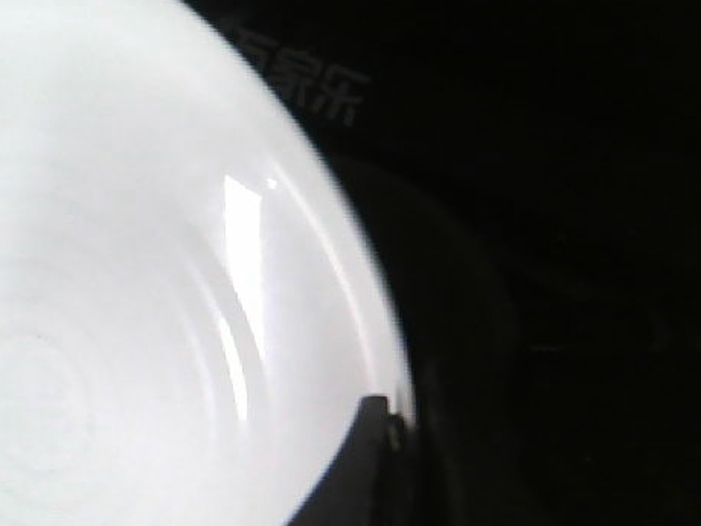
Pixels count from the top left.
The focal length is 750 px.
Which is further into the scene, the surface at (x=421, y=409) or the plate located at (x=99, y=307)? the plate located at (x=99, y=307)
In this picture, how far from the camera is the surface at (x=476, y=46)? around 191 mm
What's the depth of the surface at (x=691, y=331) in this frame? around 177 mm
